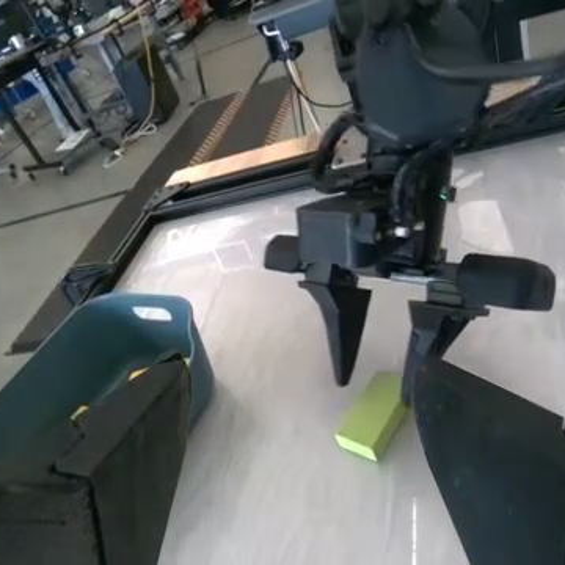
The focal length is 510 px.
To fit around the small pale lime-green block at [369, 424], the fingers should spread 3.1 cm.
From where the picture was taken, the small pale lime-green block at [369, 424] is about 34.2 cm away.
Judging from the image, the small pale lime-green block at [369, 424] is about 6.4 cm long.
